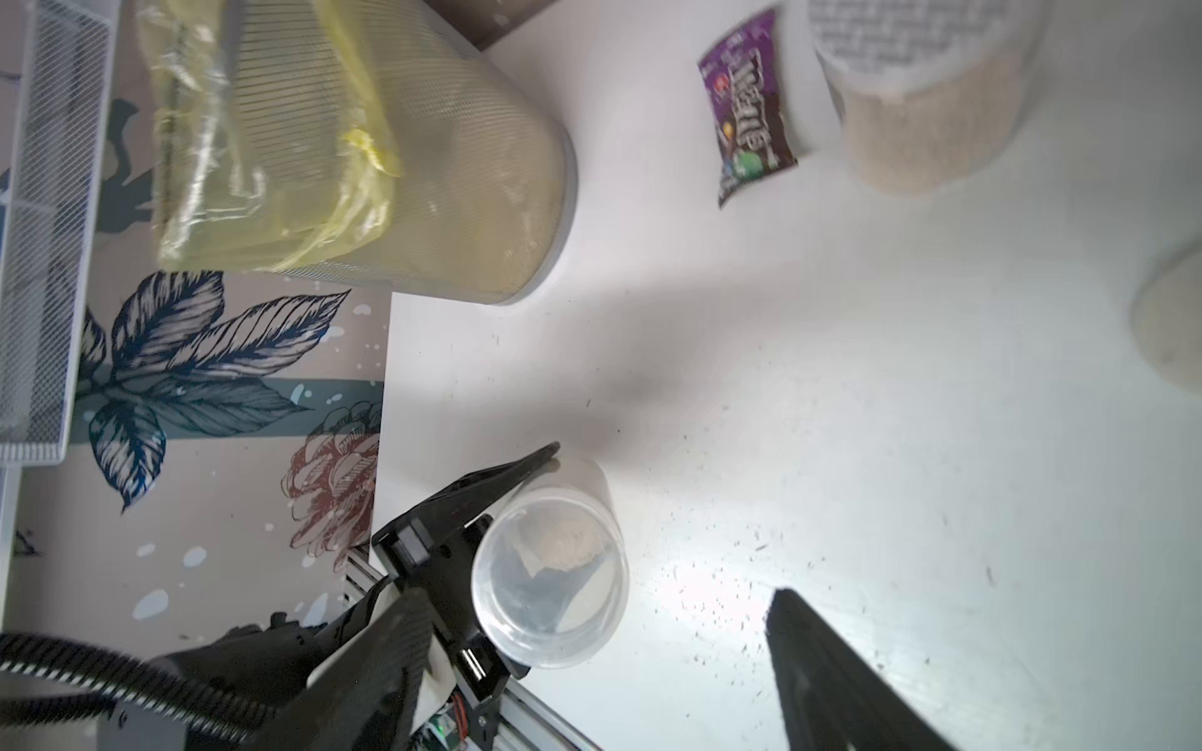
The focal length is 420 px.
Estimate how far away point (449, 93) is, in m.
0.317
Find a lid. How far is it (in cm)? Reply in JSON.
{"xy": [895, 45], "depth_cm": 16.6}
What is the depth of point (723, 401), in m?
0.327
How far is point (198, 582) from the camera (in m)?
0.581
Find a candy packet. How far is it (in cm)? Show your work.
Position in the image: (736, 66)
Edge pixels: (713, 112), (780, 103)
Span in pixels = √((780 - 713)² + (112 - 103)²) = 68 px
Actual span ≈ 4.8 cm
Depth = focal length × actual span / span in pixels = 420 × 4.8 / 68 = 29.6 cm
